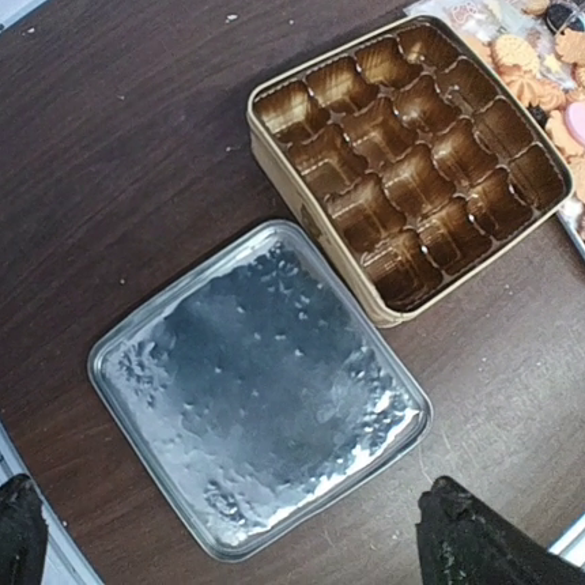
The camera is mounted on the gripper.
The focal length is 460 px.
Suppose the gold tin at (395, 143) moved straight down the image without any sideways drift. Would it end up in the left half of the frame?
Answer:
no
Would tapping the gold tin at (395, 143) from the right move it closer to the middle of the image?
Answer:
yes
